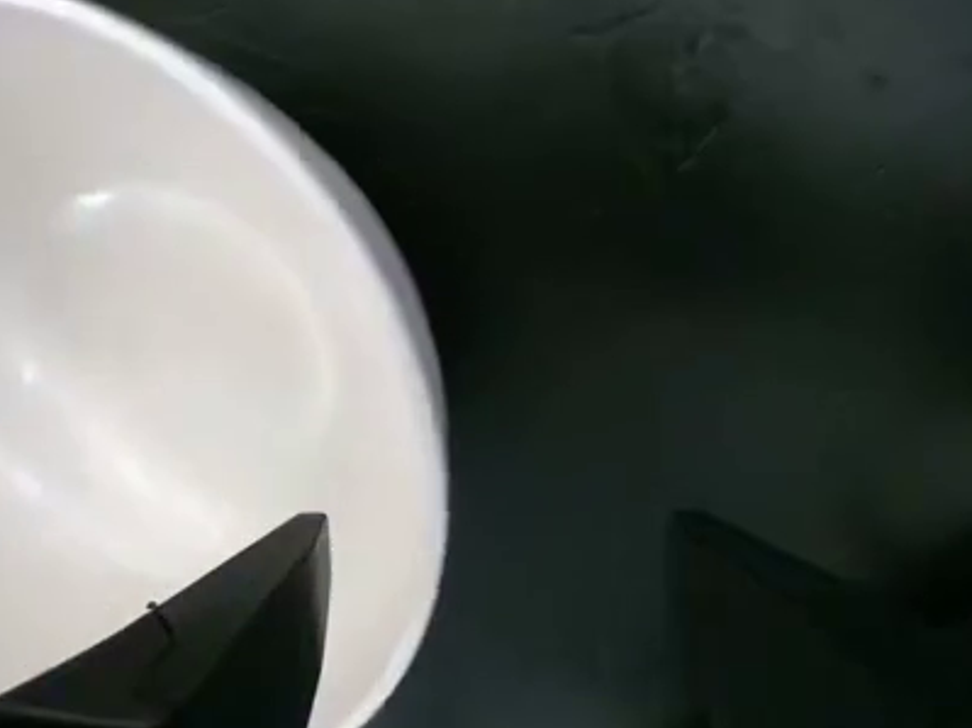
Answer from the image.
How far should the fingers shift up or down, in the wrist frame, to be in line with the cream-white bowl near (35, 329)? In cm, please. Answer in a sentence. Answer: The cream-white bowl is 0.6 centimeters up.
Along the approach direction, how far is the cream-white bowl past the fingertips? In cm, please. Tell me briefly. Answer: Something like 9.0 centimeters.
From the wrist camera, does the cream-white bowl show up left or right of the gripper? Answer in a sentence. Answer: That's left.
